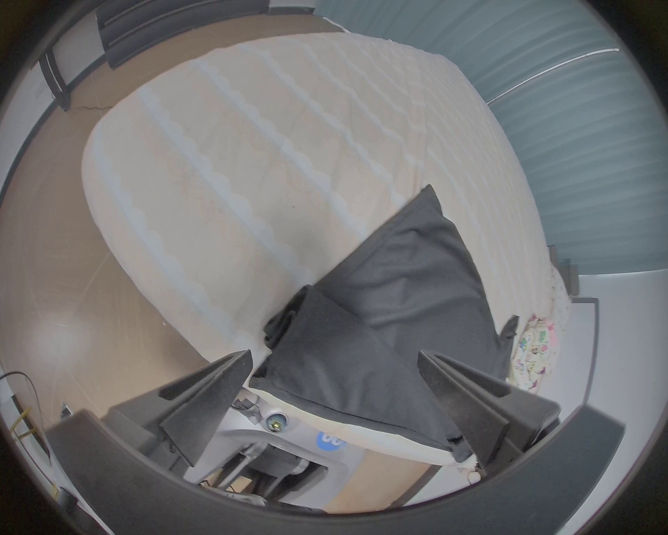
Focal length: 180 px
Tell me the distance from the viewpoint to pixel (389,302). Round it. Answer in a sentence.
The z-distance from the camera to pixel (389,302) is 19 cm.
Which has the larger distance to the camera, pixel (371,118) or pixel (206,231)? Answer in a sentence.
Out of pixel (371,118) and pixel (206,231), the one further from the camera is pixel (371,118).
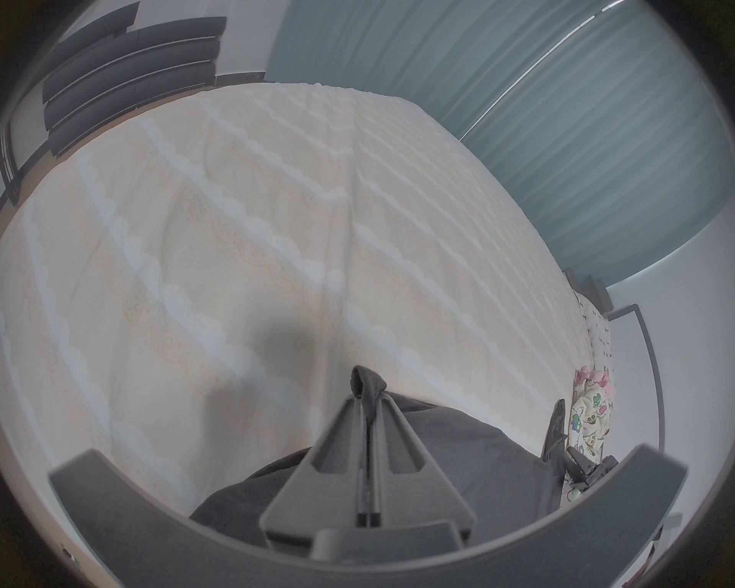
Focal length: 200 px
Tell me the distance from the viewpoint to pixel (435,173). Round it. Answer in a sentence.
The z-distance from the camera to pixel (435,173) is 35 cm.
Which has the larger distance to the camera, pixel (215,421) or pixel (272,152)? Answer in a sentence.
Out of pixel (215,421) and pixel (272,152), the one further from the camera is pixel (272,152).
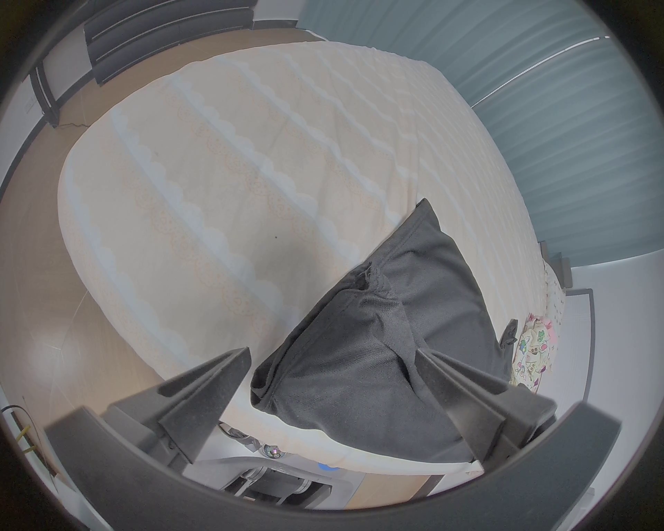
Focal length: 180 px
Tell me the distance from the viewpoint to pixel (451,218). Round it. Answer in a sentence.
The z-distance from the camera to pixel (451,218) is 25 cm.
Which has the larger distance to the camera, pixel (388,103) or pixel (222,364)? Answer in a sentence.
Out of pixel (388,103) and pixel (222,364), the one further from the camera is pixel (388,103).
